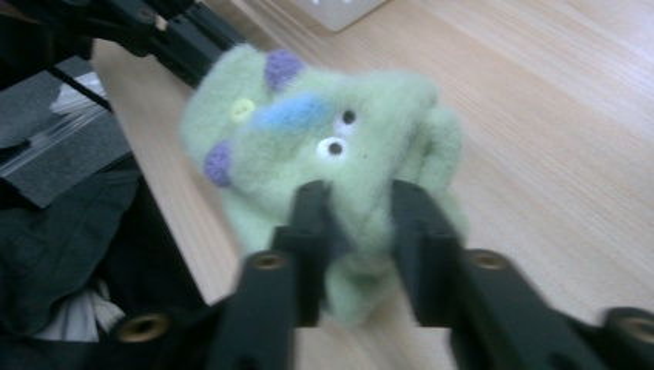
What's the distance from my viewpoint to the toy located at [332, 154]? 9.5 cm from the camera.
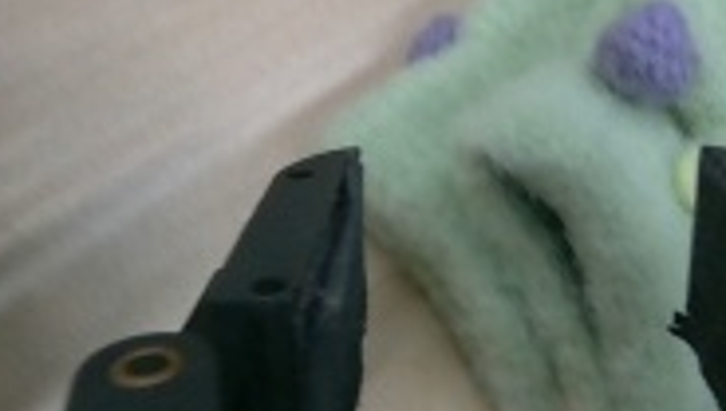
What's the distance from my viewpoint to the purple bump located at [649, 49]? 12.5 cm from the camera.
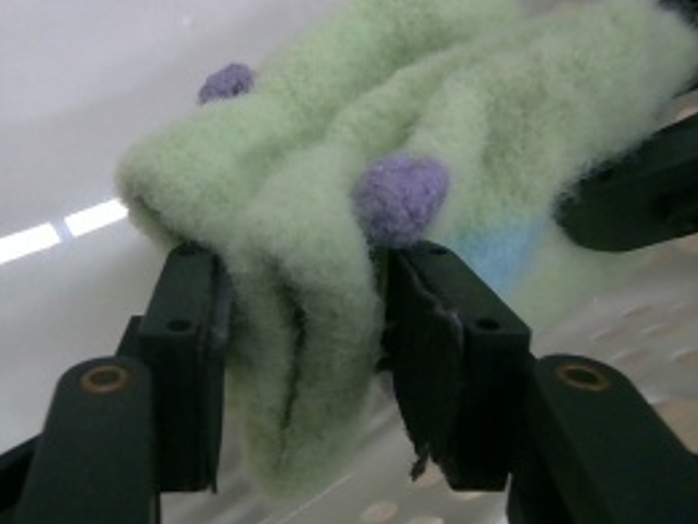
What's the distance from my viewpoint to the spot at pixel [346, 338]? 8.9 cm from the camera.
